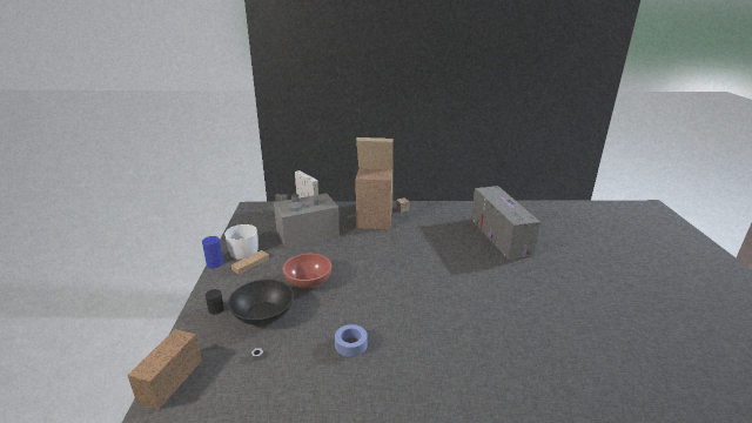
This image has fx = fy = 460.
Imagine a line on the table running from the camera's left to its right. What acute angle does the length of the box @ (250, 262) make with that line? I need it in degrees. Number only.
50
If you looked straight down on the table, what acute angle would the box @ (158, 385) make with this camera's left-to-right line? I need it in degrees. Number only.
72
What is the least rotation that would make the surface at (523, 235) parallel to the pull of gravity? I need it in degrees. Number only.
0
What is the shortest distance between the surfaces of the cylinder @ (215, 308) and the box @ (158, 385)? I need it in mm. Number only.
95
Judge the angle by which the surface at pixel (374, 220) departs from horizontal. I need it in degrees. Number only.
90
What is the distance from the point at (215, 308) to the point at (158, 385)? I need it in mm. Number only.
186
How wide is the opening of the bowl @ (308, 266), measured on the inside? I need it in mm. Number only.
83
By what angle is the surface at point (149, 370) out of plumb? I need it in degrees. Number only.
89
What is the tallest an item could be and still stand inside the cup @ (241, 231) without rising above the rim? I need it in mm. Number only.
45
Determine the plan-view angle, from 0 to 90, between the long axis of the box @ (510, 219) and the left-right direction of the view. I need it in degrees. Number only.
76
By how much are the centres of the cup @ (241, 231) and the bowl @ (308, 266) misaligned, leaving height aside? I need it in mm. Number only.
181
